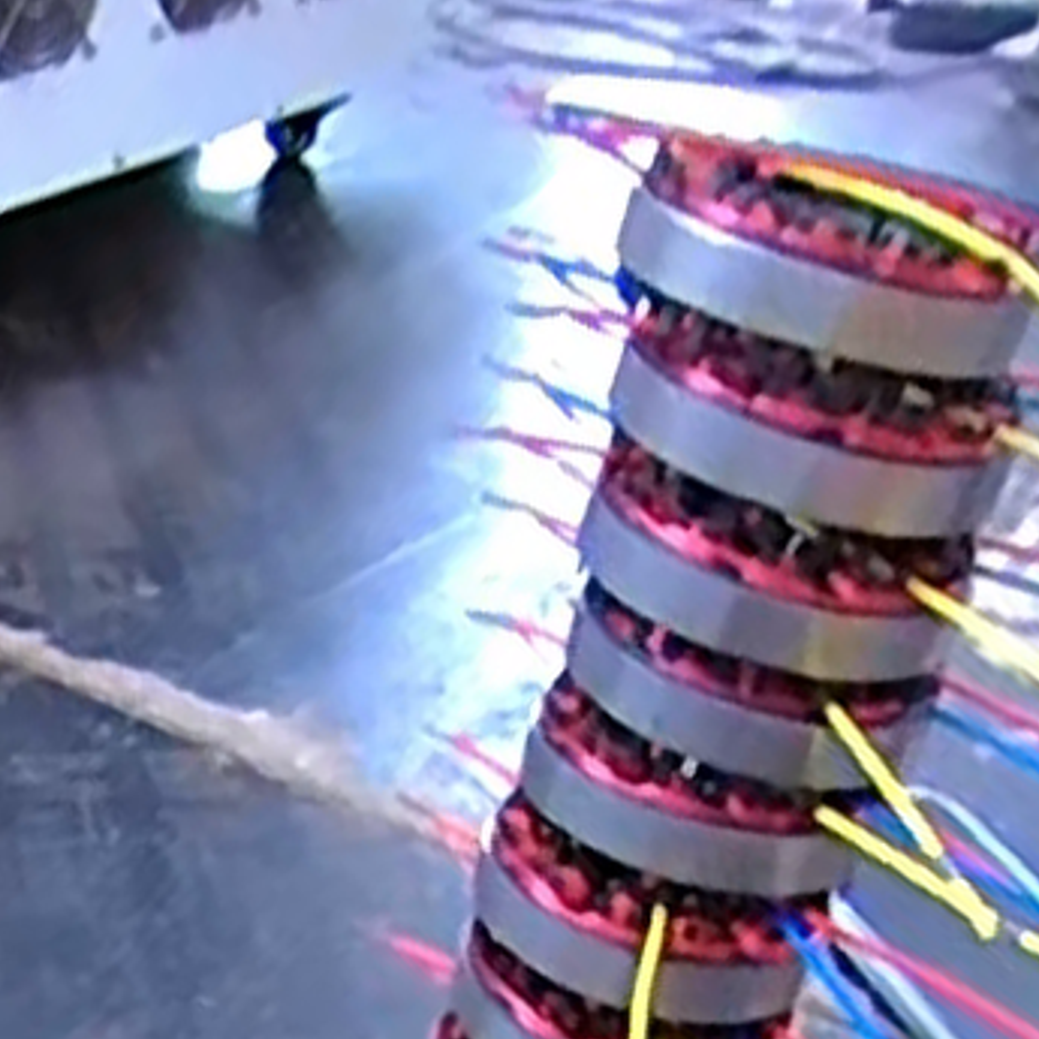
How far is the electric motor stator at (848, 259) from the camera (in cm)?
44.4
